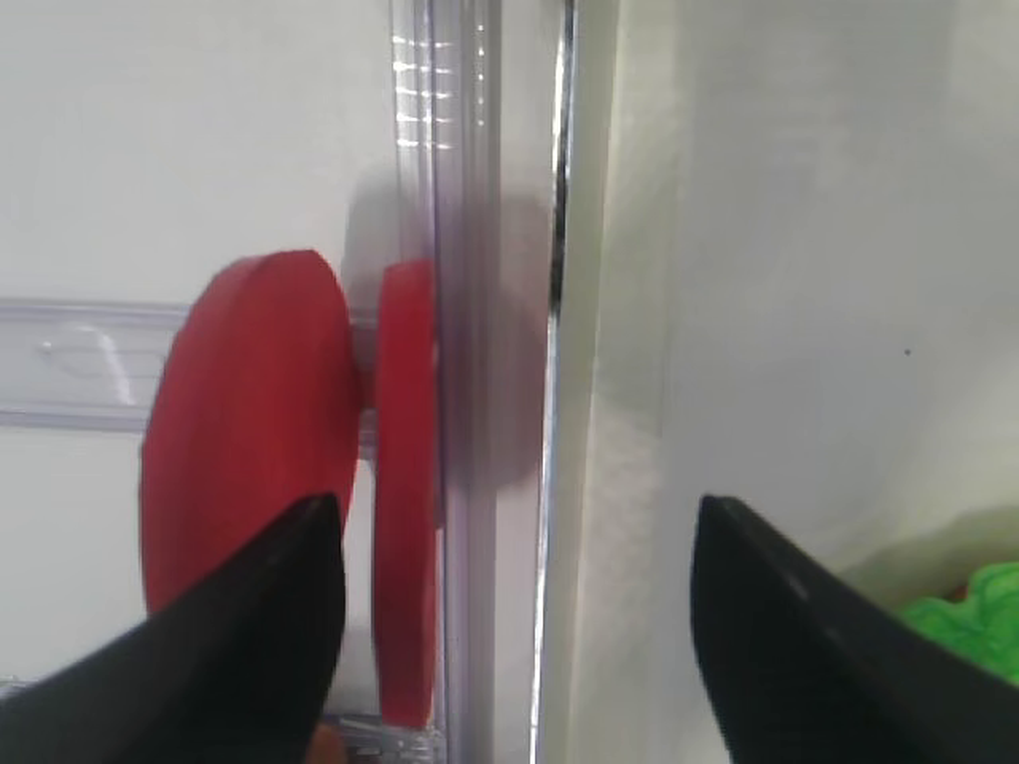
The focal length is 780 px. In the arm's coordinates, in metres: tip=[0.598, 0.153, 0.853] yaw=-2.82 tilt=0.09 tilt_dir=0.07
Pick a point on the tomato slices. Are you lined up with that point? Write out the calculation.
Tomato slices: at (255, 446)
Going straight down, the gripper lands at: (537, 367)
Gap right in the image ~ -0.043 m
Gap up in the image ~ 0.010 m (as if seen from straight overhead; perspective puts the point's pixel below the landing spot)
Image right, in the arm's axes = (cos(yaw), sin(yaw)) = (cos(-2.82), sin(-2.82)) = (-0.949, -0.316)
Image up, in the arm's axes = (-sin(yaw), cos(yaw)) = (0.316, -0.949)
Move = gap right * image right + gap up * image up = -0.043 * (-0.949, -0.316) + 0.010 * (0.316, -0.949) = (0.044, 0.004) m
New position = tip + move = (0.598, 0.153) + (0.044, 0.004) = (0.642, 0.157) m
Distance to move = sqrt(0.044**2 + 0.004**2) = 0.044 m
Lined up (within 0.02 m)? 0.044 >= 0.02, so no
